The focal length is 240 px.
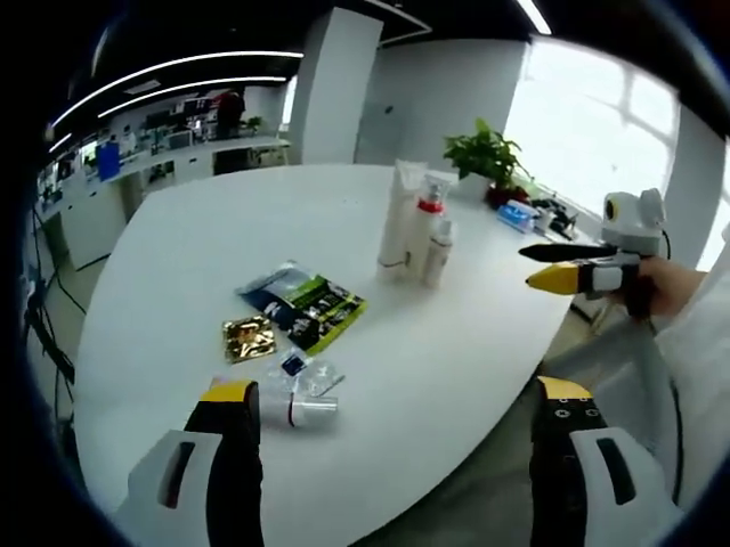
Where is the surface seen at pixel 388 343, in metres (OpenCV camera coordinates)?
(-0.001, 0.075, 0.284)

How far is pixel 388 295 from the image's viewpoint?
1.172 feet

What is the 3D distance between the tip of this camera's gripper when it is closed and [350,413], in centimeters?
11.5

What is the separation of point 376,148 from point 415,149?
65.5 cm

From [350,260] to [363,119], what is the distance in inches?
136.23

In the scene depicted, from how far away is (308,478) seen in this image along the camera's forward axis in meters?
0.142

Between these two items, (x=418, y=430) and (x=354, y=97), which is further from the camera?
(x=354, y=97)

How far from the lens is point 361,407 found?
211 mm

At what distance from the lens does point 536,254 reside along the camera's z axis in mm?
250

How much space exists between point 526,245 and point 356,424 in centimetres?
73.5

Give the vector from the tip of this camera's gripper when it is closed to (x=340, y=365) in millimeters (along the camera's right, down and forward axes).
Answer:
(-50, 40, 122)

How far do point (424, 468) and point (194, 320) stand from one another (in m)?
0.315

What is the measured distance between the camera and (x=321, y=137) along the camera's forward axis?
233.5 cm

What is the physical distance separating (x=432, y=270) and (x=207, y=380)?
34.0cm

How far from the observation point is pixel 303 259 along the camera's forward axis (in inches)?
15.42

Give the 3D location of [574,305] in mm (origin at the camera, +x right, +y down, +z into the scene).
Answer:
(1750, 236, 1788)

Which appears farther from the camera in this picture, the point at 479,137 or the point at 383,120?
the point at 383,120

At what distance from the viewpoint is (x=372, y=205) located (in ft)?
2.183

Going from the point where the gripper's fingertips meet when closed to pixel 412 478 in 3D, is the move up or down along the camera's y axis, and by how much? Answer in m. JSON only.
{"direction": "down", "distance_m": 0.121}

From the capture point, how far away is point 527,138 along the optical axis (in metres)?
1.747

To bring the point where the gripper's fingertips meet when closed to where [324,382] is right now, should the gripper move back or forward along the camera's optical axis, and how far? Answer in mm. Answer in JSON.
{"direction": "forward", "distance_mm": 100}

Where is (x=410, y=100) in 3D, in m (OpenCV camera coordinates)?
(0.263, -2.296, 2.444)

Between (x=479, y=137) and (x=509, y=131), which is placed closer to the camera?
(x=479, y=137)

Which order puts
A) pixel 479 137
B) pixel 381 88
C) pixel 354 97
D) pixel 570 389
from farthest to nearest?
pixel 381 88 > pixel 354 97 > pixel 479 137 > pixel 570 389

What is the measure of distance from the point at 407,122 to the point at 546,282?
3154 millimetres

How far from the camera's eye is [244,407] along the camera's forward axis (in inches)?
2.81

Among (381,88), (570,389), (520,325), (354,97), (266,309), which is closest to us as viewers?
(570,389)
